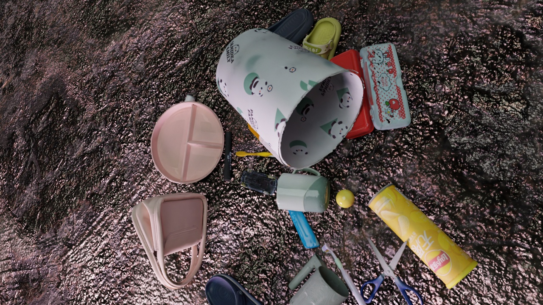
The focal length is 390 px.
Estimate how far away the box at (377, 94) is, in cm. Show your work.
Edge pixels: (364, 47), (380, 130)
Actual size parallel to the image plane ≈ 18.9 cm
Size in the image = √((380 - 364)² + (130 - 47)²) = 85 px
Distance = focal length × actual size / size in the image = 390 × 18.9 / 85 = 86.7 cm
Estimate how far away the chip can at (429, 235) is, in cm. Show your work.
Edge pixels: (380, 190), (464, 277)
Actual size parallel to the image plane ≈ 23.5 cm
Size in the image = √((464 - 380)² + (277 - 190)²) = 121 px
Distance = focal length × actual size / size in the image = 390 × 23.5 / 121 = 75.7 cm
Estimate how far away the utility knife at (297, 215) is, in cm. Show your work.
Edge pixels: (278, 178), (318, 246)
Actual size parallel to the image plane ≈ 18.5 cm
Size in the image = √((318 - 278)² + (246 - 178)²) = 79 px
Distance = focal length × actual size / size in the image = 390 × 18.5 / 79 = 91.3 cm
